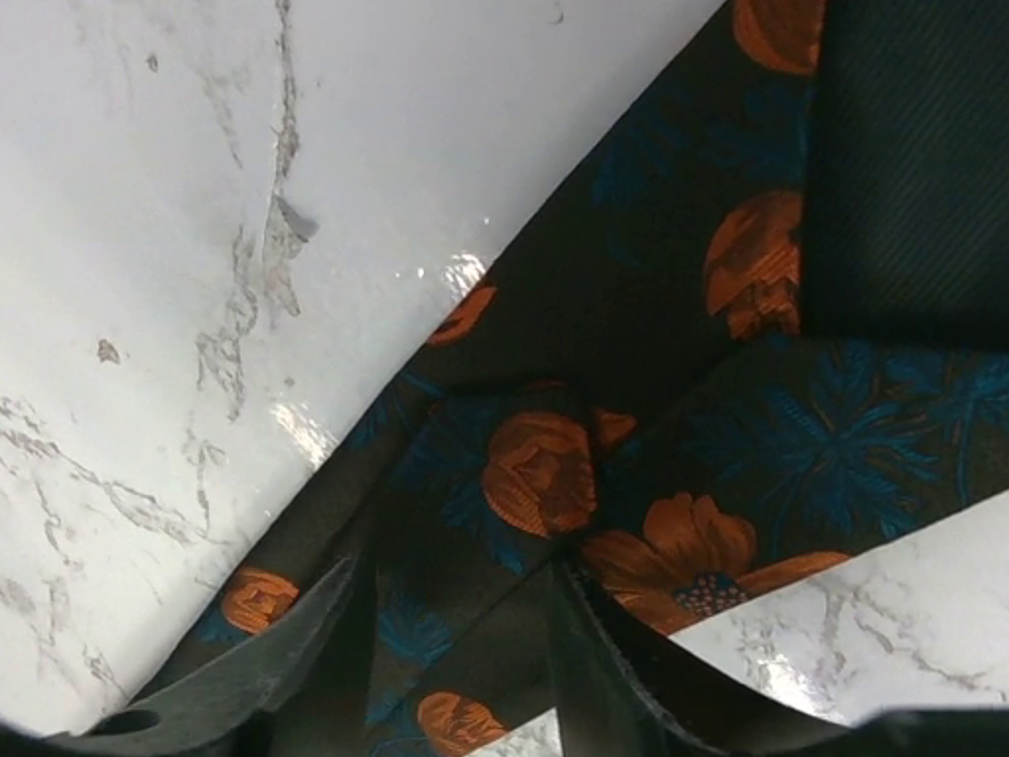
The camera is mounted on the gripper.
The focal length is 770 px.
| the orange flower at (537, 478) width across (centimeters) | 1.9 |
| the orange flower at (537, 478) camera depth (centimeters) | 13.6 |
| the fabric at (623, 405) distance from lens (centimeters) | 12.9 |
